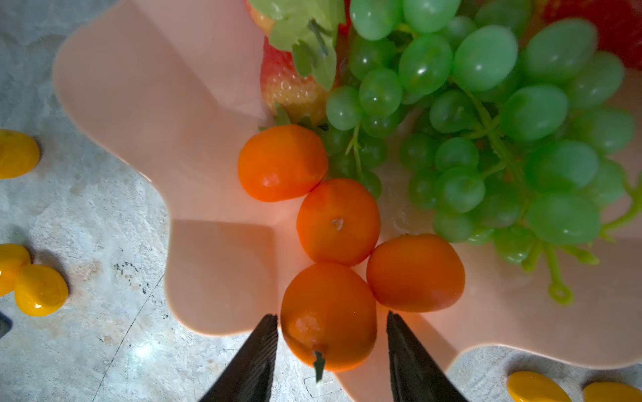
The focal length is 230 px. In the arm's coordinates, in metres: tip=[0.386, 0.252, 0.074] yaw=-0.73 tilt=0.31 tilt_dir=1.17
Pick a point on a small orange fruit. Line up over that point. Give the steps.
Small orange fruit: at (328, 307)
Spot straight below the gripper: (327, 327)
Gap right in the picture ≈ 0.002 m
Gap up in the picture ≈ 0.014 m
Picture right, in the arm's axes = (cos(yaw), sin(yaw)) = (cos(-0.73), sin(-0.73)) = (0.745, -0.667)
Picture up, in the arm's axes = (-sin(yaw), cos(yaw)) = (0.667, 0.745)
Move = gap right · picture right + gap up · picture up = 0.002 · (0.745, -0.667) + 0.014 · (0.667, 0.745) = (0.011, 0.009) m
Goal = tip + move = (0.386, 0.252) + (0.011, 0.009) = (0.397, 0.261) m
Distance to move = √(0.011² + 0.009²) = 0.014 m
Lined up before the move (within 0.02 m)? 0.014 < 0.02, so yes
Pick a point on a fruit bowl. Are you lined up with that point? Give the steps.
Fruit bowl: at (157, 71)
Spot straight below the gripper: (327, 327)
Gap right in the picture ≈ -0.077 m
Gap up in the picture ≈ 0.100 m
Picture right, in the arm's axes = (cos(yaw), sin(yaw)) = (cos(-0.73), sin(-0.73)) = (0.745, -0.667)
Picture up, in the arm's axes = (-sin(yaw), cos(yaw)) = (0.667, 0.745)
Move = gap right · picture right + gap up · picture up = -0.077 · (0.745, -0.667) + 0.100 · (0.667, 0.745) = (0.009, 0.126) m
Goal = tip + move = (0.386, 0.252) + (0.009, 0.126) = (0.395, 0.378) m
Distance to move = √(0.009² + 0.126²) = 0.126 m
Lined up (within 0.02 m)? 0.126 ≥ 0.02, so no
